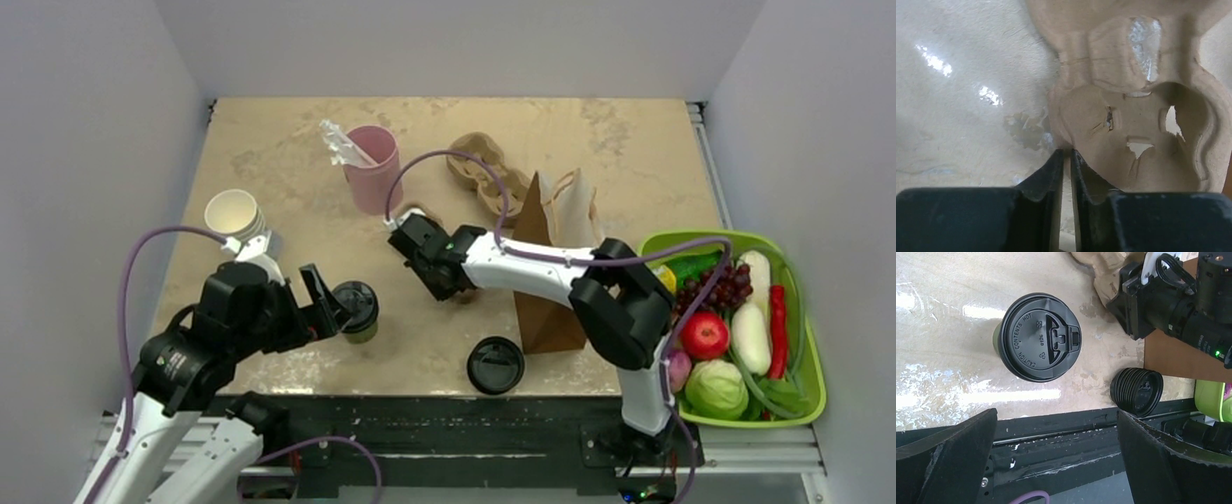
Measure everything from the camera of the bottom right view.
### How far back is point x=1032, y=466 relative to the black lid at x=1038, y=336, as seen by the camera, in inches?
around 5.6 in

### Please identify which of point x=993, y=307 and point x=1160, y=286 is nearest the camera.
point x=1160, y=286

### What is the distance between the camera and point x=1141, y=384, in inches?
around 14.8 in

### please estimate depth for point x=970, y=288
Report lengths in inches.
around 10.5 in

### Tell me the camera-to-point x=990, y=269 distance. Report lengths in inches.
around 10.8 in

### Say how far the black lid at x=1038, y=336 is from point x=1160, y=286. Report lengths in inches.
around 6.2 in

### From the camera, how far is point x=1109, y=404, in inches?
around 16.6 in

